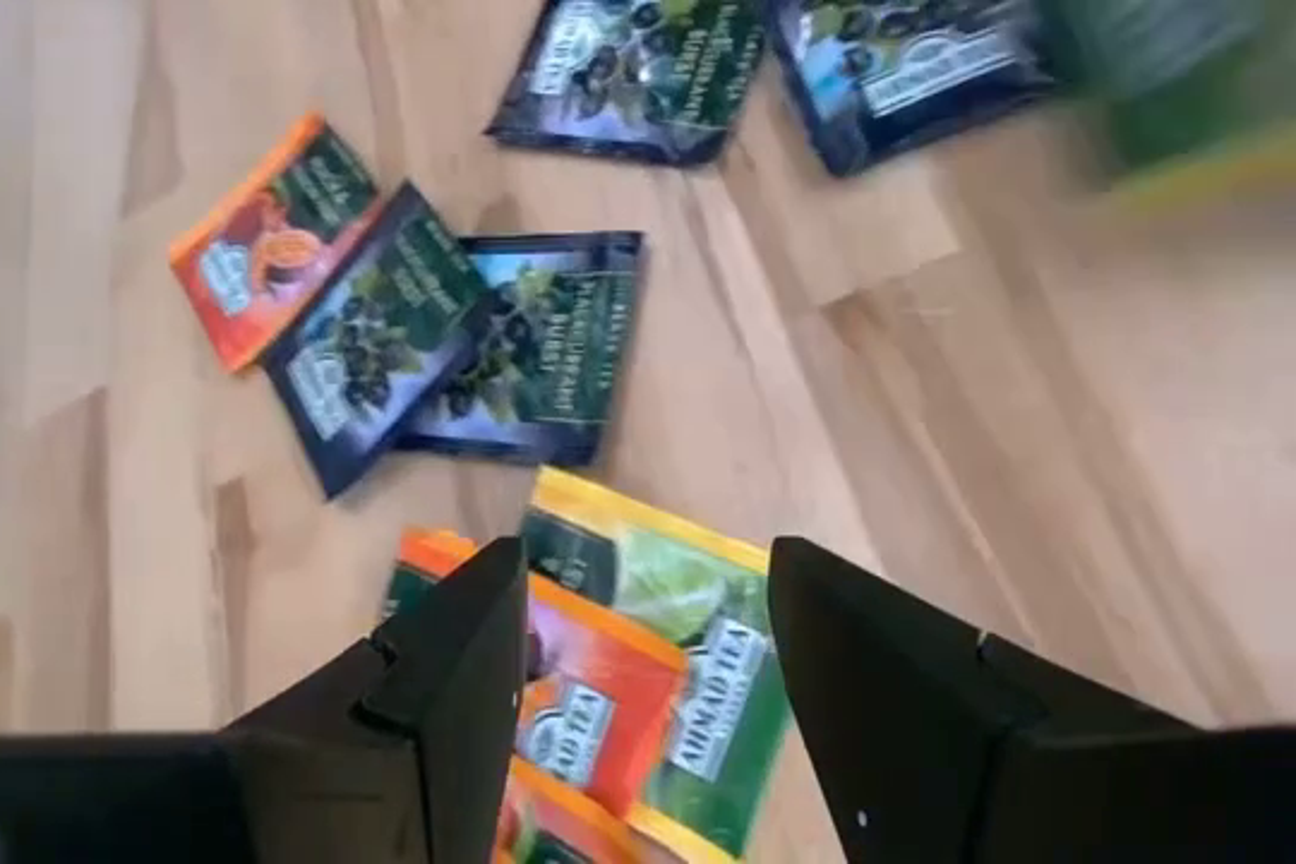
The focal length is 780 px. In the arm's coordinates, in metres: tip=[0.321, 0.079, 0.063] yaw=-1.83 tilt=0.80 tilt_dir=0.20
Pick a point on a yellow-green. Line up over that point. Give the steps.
Yellow-green: at (716, 718)
Spot straight below the gripper: (771, 617)
Gap right in the picture ≈ -0.012 m
Gap up in the picture ≈ -0.021 m
Picture right, in the arm's axes = (cos(yaw), sin(yaw)) = (cos(-1.83), sin(-1.83)) = (-0.256, -0.967)
Picture up, in the arm's axes = (-sin(yaw), cos(yaw)) = (0.967, -0.256)
Move = gap right × picture right + gap up × picture up = -0.012 × (-0.256, -0.967) + (-0.021) × (0.967, -0.256) = (-0.017, 0.017) m
Goal = tip + move = (0.321, 0.079) + (-0.017, 0.017) = (0.304, 0.096) m
Distance to move = √((-0.017)² + 0.017²) = 0.024 m
Already lined up (within 0.02 m)? 0.024 ≥ 0.02, so no
